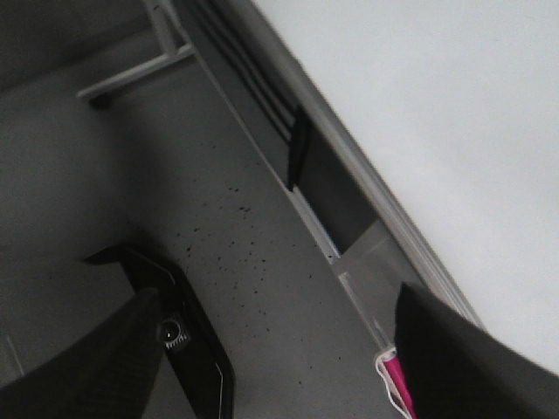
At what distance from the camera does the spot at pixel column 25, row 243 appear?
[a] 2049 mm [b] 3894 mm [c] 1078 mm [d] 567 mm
c
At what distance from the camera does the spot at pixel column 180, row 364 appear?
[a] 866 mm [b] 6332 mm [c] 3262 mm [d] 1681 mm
a
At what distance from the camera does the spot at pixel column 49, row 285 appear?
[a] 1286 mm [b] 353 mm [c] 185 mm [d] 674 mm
d
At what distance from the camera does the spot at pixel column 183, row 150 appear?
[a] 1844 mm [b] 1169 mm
b
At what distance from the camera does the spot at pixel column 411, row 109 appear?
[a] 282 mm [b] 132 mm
a
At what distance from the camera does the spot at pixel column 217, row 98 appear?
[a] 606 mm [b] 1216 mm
b
